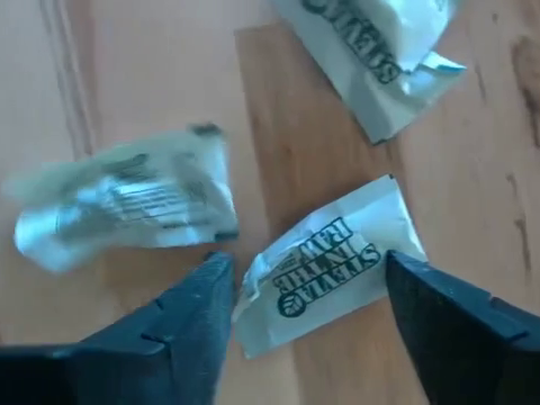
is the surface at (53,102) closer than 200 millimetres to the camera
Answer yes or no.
Yes
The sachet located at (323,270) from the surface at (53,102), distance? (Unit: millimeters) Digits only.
85
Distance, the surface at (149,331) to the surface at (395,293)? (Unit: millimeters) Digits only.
66
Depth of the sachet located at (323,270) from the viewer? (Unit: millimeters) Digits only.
100
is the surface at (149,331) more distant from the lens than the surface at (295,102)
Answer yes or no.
No
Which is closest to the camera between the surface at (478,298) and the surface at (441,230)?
surface at (478,298)
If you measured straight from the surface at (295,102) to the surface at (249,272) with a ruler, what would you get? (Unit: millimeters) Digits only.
48
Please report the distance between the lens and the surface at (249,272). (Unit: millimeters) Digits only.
103
